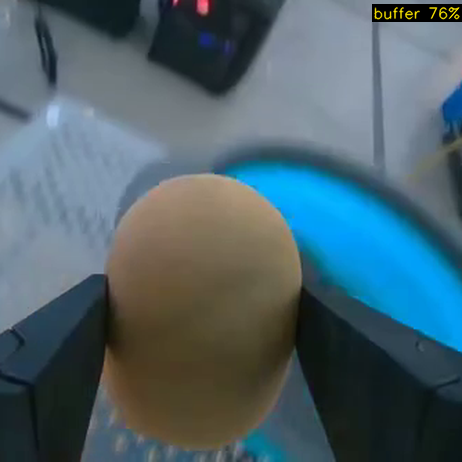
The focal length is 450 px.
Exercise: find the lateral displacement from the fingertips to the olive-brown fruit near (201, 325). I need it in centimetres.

left: 0.4cm

